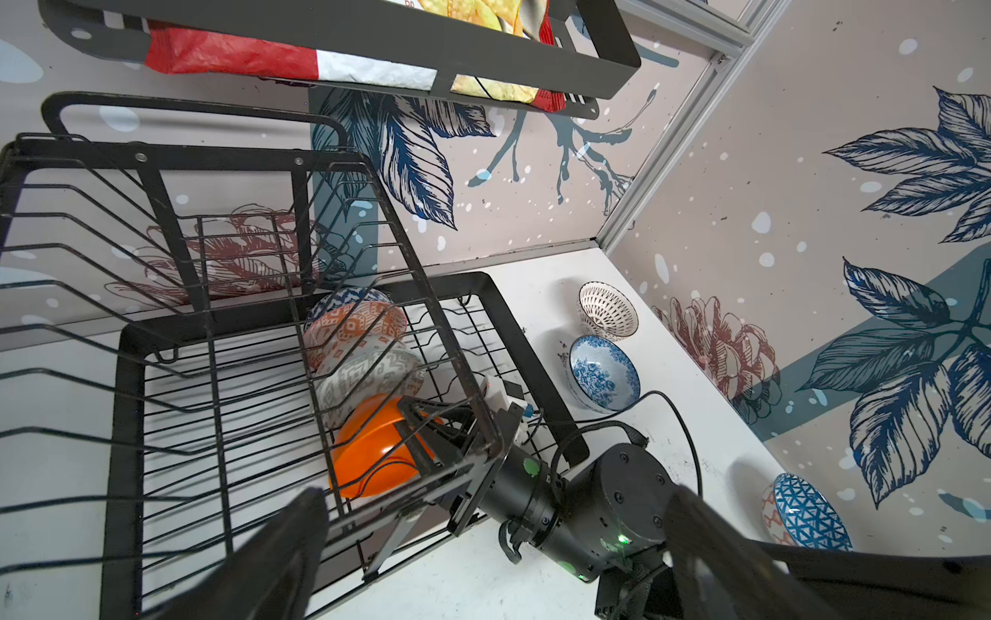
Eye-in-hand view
Please report the distance between the lens and the dish rack located at (163, 435). Report lengths in cm.
32.9
How far off is the dish rack located at (163, 435) from the blue-white bowl located at (604, 380) (cm)?
54.2
Before I do anything, I need to know how wide the blue-white bowl located at (604, 380) is. Report lengths in cm.
10.5
please estimate depth for the blue-white bowl located at (604, 380)
Report lengths in cm.
56.0
